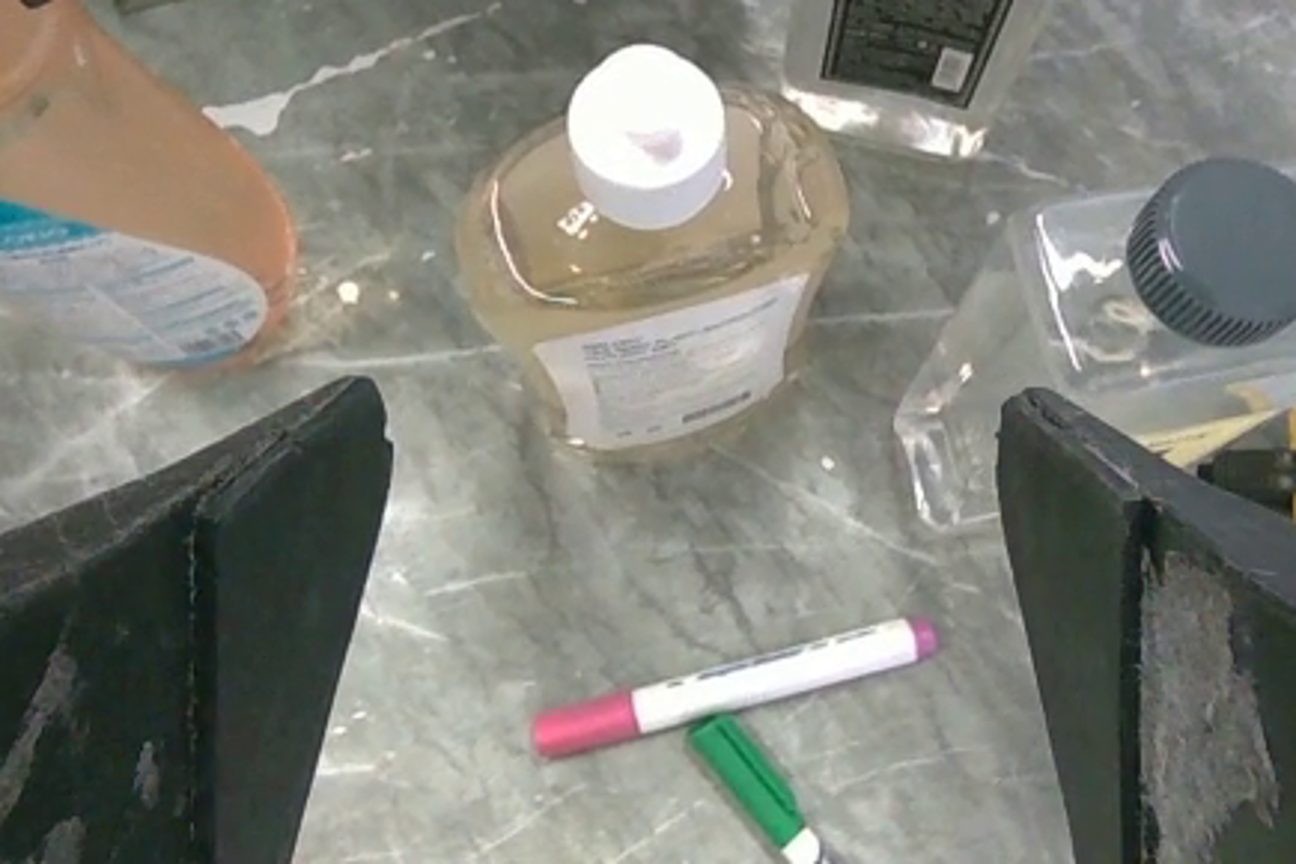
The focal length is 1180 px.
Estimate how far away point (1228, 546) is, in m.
0.091
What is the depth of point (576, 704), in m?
0.348
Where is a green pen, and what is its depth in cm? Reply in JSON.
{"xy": [737, 764], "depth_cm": 33.8}
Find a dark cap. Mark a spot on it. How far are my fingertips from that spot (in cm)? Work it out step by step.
Where the fingertips would meet: at (713, 398), depth ≈ 14.9 cm
Dark cap: at (1228, 251), depth ≈ 22.0 cm
Ahead = object depth - fingertip depth = 22.0 - 14.9 = 7.1 cm
Right of the fingertips ≈ 9.6 cm
Down from the fingertips ≈ -1.9 cm
Total distance = √(ahead² + right² + down²) = √(7.1² + 9.6² + (-1.9)²) = 12.1 cm
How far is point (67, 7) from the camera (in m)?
0.257
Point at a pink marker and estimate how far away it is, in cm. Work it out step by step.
Pixel: (612, 719)
Edge pixels: (534, 739), (937, 632)
Apparent size = √((937 - 534)² + (739 - 632)²) = 417 px
Real size ≈ 12.4 cm
Depth = focal length · real size / apparent size = 1180 · 12.4 / 417 = 35.1 cm
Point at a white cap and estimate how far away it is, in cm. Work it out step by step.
Pixel: (645, 111)
Edge pixels: (646, 46), (646, 227)
Apparent size = 227 - 46 = 181 px
Real size ≈ 3.5 cm
Depth = focal length · real size / apparent size = 1180 · 3.5 / 181 = 22.8 cm
